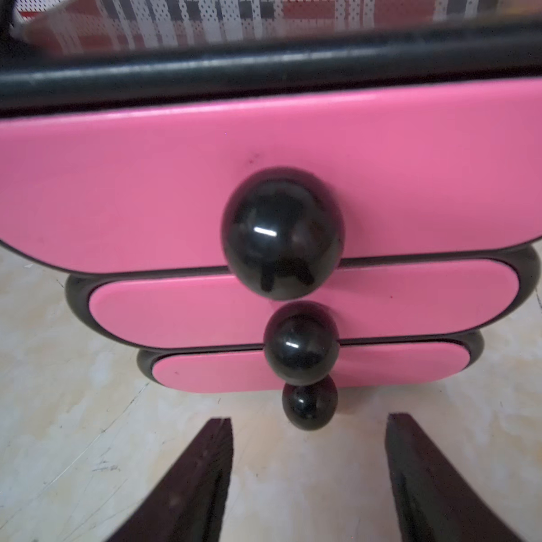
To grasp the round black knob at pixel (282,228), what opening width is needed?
3 centimetres
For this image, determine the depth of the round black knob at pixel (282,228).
7 centimetres
